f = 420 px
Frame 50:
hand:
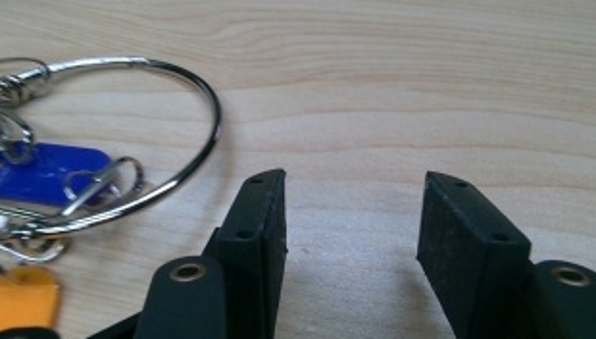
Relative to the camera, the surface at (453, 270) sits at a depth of 8.0 cm.
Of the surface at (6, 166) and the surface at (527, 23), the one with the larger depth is the surface at (527, 23).
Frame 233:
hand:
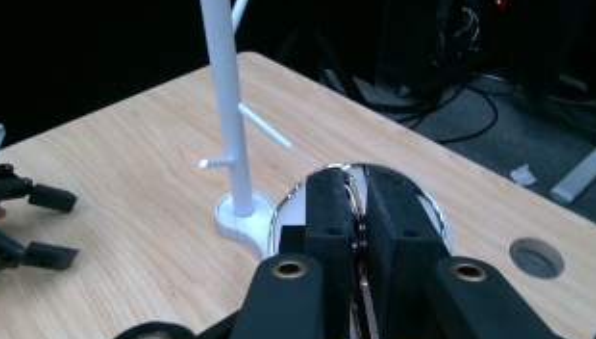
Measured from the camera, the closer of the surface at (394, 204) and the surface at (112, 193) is the surface at (394, 204).
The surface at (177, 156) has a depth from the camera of 52.0 cm.
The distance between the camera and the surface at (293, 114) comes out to 58.1 cm.
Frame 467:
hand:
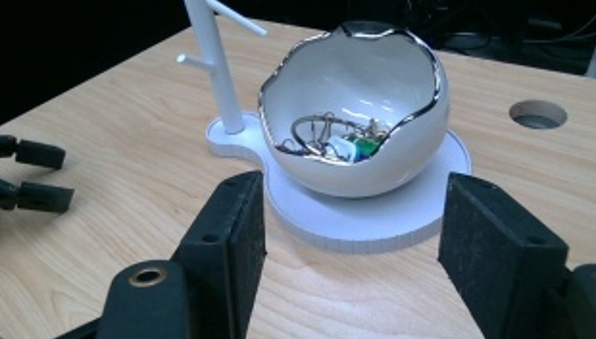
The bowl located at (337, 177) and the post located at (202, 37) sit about 17.8 cm from each other.
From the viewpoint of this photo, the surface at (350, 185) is 27.6 cm away.
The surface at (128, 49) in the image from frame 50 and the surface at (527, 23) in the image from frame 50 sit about 16.3 cm from each other.
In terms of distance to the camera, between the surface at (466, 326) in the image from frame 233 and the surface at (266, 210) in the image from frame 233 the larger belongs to the surface at (266, 210) in the image from frame 233.
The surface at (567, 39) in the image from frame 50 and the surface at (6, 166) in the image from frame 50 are 20.7 cm apart.
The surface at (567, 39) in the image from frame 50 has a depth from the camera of 16.2 cm.
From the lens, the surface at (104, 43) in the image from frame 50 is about 17.6 cm away.
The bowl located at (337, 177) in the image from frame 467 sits 27.1 cm from the camera.
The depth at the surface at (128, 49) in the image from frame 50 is 17.4 cm.
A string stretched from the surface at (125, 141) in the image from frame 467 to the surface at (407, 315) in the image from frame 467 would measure 35.5 cm.
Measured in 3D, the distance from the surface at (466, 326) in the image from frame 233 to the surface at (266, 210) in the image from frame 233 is 37.5 cm.
